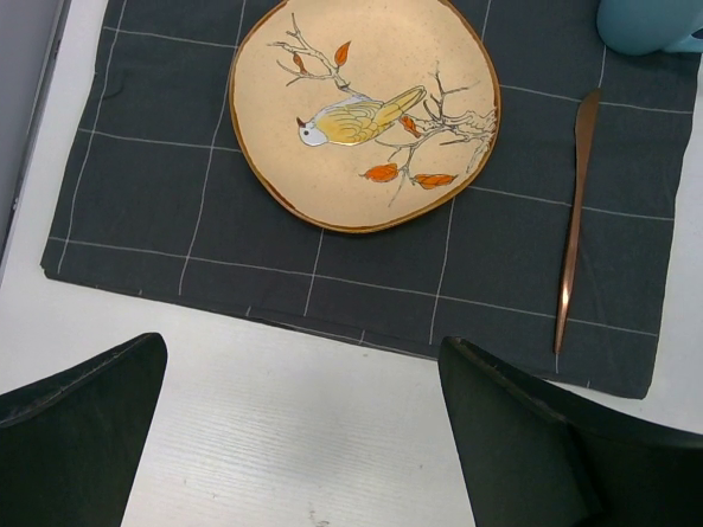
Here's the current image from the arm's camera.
Q: Is the dark grid placemat seen at (166, 218) most distant from the left or right edge of the photo?
A: right
Q: Is the dark grid placemat seen at (166, 218) more or less of a hazard to an arm working on the left side of the view than to one on the right?
A: more
